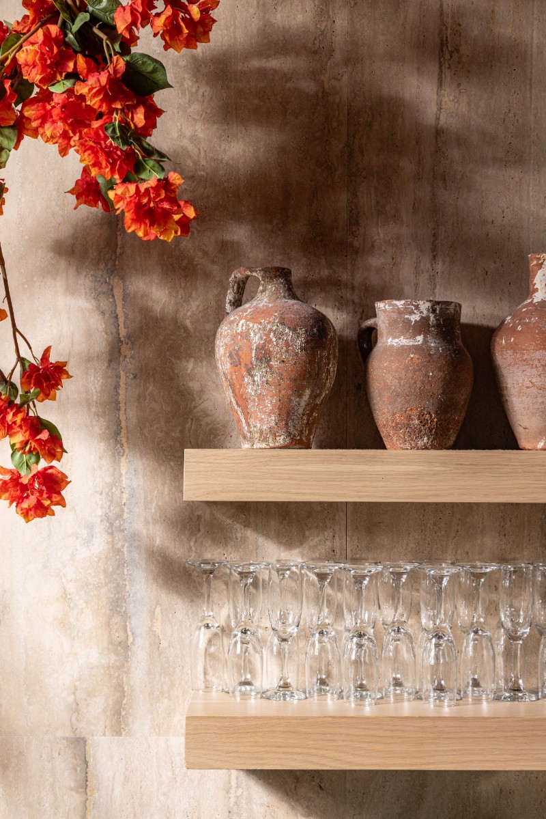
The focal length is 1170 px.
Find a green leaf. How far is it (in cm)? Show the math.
Position in the image: (144, 74)
Edge pixels: (125, 64), (171, 87)
Size in pixels = sqrt((171 - 125)^2 + (87 - 64)^2) = 51 px
Actual size ≈ 6.4 cm
Depth = focal length * actual size / size in pixels = 1170 * 6.4 / 51 = 146.8 cm
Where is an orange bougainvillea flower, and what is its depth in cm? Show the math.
Position in the image: (153, 207)
Edge pixels: (108, 192), (194, 218)
Size in pixels = sqrt((194 - 108)^2 + (218 - 192)^2) = 90 px
Actual size ≈ 11.0 cm
Depth = focal length * actual size / size in pixels = 1170 * 11.0 / 90 = 143.0 cm
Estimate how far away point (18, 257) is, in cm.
166.4
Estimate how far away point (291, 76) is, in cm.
167.0
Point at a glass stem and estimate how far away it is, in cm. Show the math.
Position in the image: (516, 667)
Edge pixels: (516, 640), (516, 690)
Size in pixels = 690 - 640 = 50 px
Actual size ≈ 6.8 cm
Depth = focal length * actual size / size in pixels = 1170 * 6.8 / 50 = 159.1 cm
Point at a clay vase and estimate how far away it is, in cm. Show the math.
Position in the image: (275, 361)
Edge pixels: (263, 267), (284, 447)
Size in pixels = sqrt((284 - 263)^2 + (447 - 267)^2) = 181 px
Actual size ≈ 23.3 cm
Depth = focal length * actual size / size in pixels = 1170 * 23.3 / 181 = 150.6 cm
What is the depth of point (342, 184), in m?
1.671
